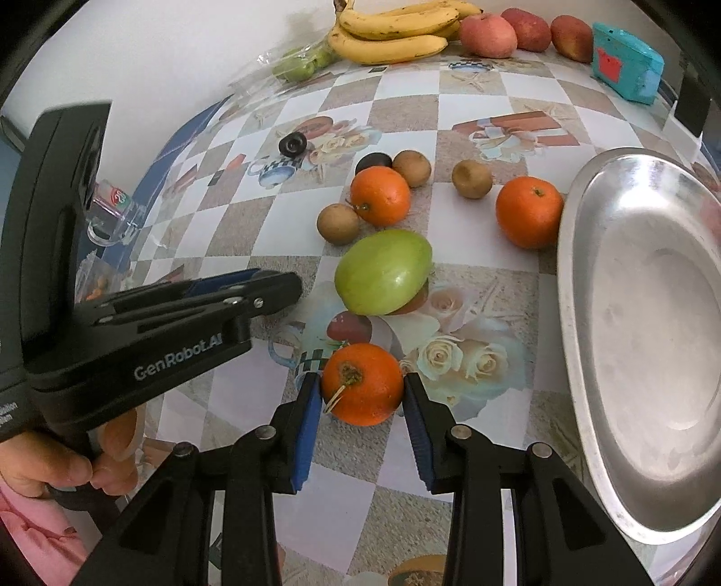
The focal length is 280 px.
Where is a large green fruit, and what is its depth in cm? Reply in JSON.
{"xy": [384, 269], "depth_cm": 12.3}
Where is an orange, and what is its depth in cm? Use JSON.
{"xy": [529, 206], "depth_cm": 10.8}
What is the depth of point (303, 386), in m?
0.103
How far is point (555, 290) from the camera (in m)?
0.120
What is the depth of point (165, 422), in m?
0.188
